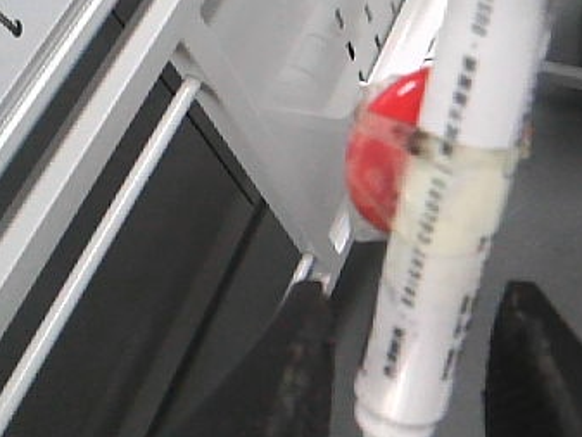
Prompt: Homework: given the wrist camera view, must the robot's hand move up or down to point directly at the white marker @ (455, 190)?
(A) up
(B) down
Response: A

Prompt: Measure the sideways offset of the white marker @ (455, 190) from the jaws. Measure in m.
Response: Right: 0.006m.

